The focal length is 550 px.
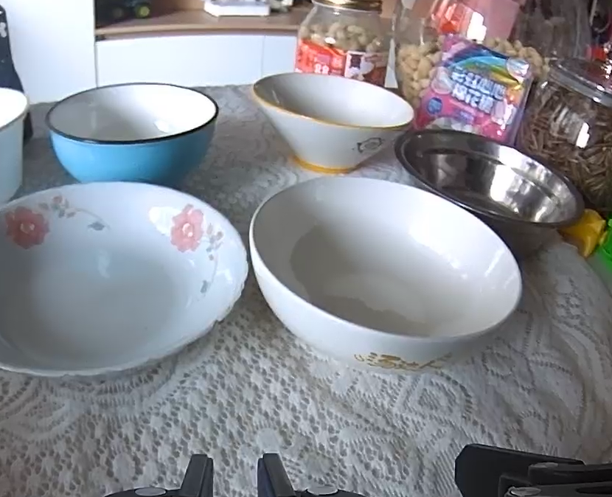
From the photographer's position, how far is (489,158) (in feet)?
1.696

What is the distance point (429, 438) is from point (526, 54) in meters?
0.516

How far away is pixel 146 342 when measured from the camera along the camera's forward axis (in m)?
0.305

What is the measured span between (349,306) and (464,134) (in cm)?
25.5

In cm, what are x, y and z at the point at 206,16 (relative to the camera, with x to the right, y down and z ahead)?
(-33.8, -86.5, 188.9)

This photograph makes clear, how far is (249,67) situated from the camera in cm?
190.6

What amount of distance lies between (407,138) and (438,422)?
10.79 inches

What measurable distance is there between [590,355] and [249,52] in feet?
5.739

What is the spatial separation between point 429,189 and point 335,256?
9.5 cm

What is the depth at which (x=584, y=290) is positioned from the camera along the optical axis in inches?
16.10

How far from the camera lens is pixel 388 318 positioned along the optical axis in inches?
13.96

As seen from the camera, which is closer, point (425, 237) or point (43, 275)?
point (43, 275)

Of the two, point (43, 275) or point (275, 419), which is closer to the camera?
point (275, 419)

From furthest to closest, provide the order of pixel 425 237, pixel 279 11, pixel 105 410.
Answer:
pixel 279 11 → pixel 425 237 → pixel 105 410

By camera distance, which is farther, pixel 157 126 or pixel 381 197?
pixel 157 126

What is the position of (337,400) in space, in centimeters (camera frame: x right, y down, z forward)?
(1.8, 8.3, 29.7)

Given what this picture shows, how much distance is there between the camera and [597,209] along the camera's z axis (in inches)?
20.30

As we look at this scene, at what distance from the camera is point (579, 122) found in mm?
493

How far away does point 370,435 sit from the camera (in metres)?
0.276

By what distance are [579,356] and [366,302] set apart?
0.532 feet

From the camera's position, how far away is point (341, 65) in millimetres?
659

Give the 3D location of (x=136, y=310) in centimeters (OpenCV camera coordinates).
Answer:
(-10.5, 3.7, 32.8)

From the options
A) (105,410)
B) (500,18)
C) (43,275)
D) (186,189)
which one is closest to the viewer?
(105,410)
